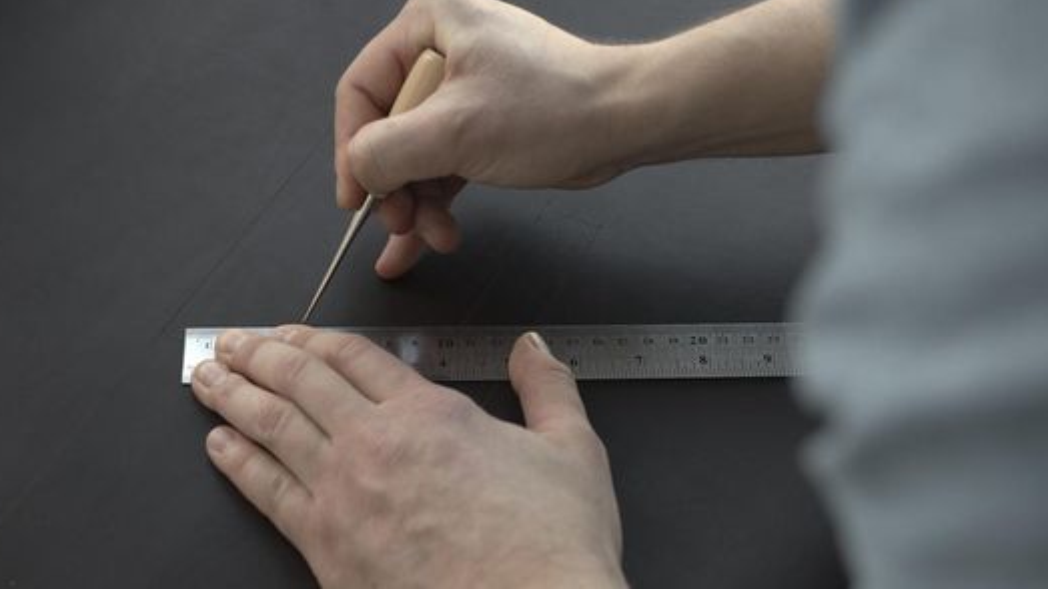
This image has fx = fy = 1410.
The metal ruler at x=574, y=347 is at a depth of 55.6 centimetres.
